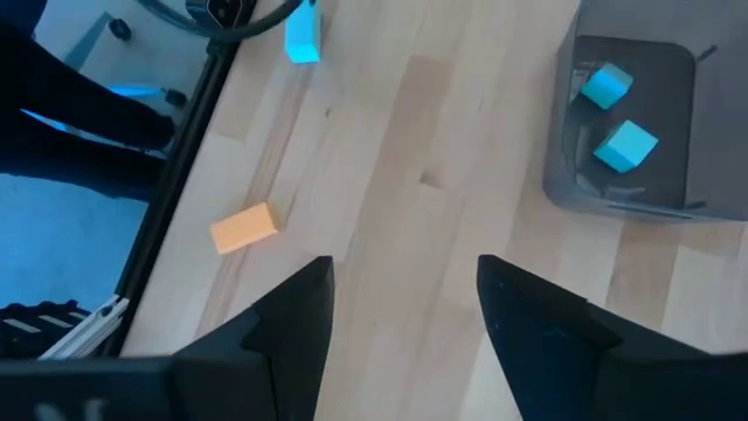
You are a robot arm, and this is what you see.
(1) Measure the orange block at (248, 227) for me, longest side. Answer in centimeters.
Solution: 6.4 cm
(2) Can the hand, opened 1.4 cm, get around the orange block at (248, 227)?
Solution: No
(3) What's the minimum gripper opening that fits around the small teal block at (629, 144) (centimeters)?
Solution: 3.5 cm
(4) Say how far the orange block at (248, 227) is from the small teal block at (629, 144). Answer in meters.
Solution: 0.355 m
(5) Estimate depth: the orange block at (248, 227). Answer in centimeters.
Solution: 37.1 cm
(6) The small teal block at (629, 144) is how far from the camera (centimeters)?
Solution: 32.4 cm
